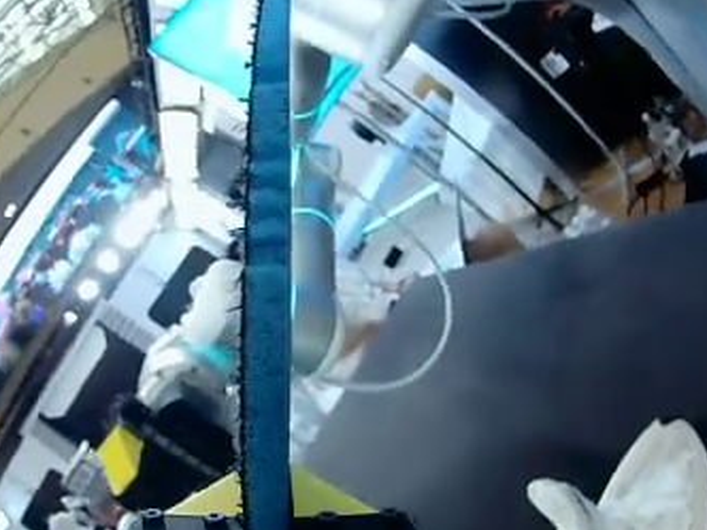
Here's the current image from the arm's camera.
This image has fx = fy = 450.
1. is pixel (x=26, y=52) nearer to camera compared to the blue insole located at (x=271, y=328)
No
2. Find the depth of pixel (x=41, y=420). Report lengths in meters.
5.017 m.
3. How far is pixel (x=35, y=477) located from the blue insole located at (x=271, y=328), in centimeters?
~717.0 cm
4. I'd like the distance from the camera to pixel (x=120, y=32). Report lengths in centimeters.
Its depth is about 512.1 cm.
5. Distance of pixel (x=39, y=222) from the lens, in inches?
Maybe 212.4 in.
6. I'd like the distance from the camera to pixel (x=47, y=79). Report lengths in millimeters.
I'd estimate 4549 mm.
